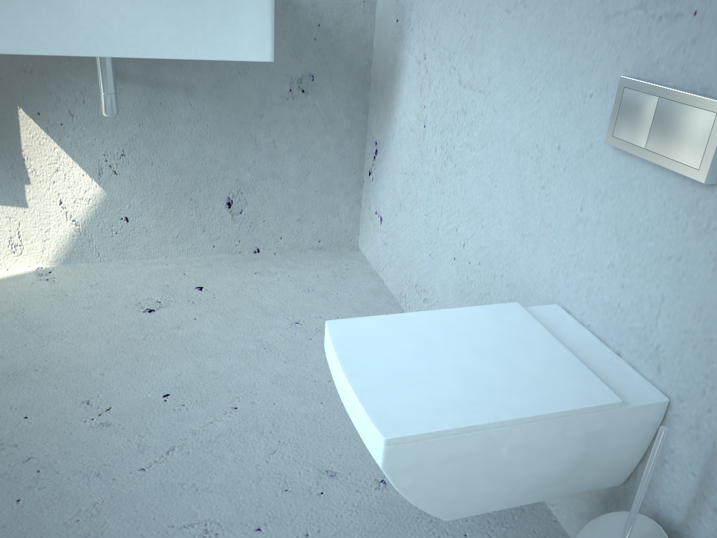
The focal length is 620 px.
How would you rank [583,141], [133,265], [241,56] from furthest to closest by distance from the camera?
[133,265] → [241,56] → [583,141]

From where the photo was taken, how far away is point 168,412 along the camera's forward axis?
1.37 meters

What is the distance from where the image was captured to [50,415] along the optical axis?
4.38ft

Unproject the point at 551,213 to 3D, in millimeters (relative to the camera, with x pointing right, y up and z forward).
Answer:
(349, 101, 1122)

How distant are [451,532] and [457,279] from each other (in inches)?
23.3

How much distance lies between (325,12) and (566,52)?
102 cm

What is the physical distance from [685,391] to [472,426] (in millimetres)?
316

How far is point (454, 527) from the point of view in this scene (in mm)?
1136

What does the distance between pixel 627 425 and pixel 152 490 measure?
2.77ft

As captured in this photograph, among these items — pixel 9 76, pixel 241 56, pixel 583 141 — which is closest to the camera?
pixel 583 141

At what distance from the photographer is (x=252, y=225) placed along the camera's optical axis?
2.10 meters

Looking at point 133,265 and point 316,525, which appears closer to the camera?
point 316,525

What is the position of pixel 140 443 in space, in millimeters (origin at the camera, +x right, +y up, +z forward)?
(-448, -359, 1275)

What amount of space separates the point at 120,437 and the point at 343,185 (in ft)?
3.76

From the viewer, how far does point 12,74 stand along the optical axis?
1.70 metres

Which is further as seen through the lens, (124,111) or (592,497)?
(124,111)

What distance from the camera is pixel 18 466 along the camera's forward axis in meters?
1.20

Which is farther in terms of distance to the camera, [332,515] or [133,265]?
[133,265]

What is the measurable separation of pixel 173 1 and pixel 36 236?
92 cm

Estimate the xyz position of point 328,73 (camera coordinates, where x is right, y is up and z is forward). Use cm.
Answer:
(-9, 62, 195)

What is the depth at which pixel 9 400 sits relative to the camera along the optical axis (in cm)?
137

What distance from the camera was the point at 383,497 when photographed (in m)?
1.19

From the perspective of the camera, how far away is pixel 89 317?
1.70 metres
